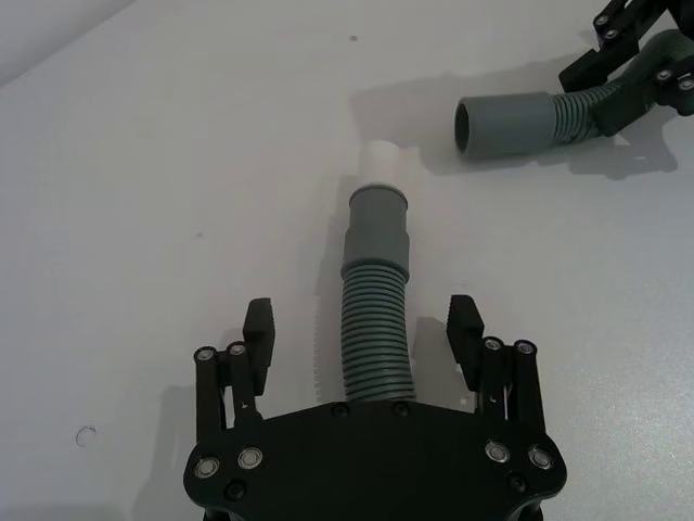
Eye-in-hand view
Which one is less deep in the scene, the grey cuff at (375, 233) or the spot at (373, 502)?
the spot at (373, 502)
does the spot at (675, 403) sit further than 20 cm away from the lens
no
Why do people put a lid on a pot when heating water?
A lid traps heat and steam, so the water boils sooner and uses less energy.
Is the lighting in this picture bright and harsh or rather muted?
Rather muted, with soft shadows.
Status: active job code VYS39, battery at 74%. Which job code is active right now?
VYS39
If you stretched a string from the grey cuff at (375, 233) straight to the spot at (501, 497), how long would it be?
8.0 cm
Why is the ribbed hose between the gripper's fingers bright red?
It isn't red; it's grey-green.
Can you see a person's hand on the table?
No, none is visible.
